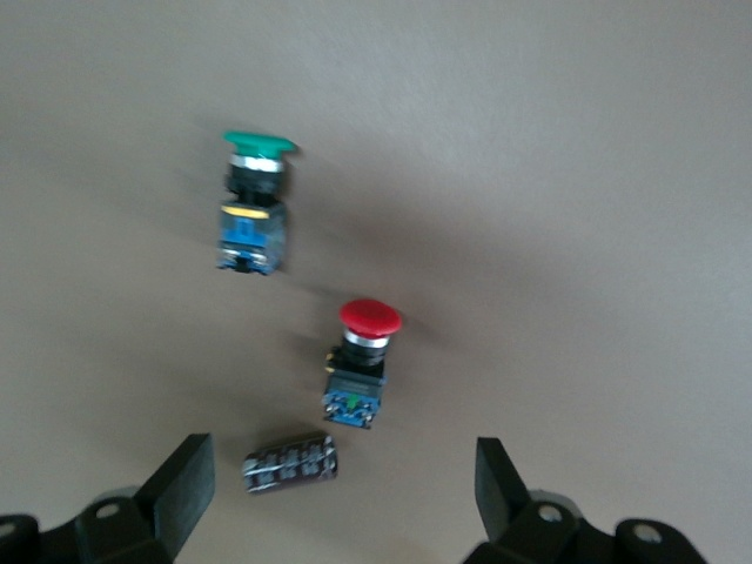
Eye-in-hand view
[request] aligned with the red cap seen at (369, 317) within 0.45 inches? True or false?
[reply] False
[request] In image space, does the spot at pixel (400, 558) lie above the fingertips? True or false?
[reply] False
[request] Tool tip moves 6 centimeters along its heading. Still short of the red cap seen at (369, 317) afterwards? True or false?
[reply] True
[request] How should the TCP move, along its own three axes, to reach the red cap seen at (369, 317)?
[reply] Right 0.2 inches, up 1.0 inches, forward 4.7 inches
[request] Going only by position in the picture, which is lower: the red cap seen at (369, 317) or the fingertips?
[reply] The fingertips
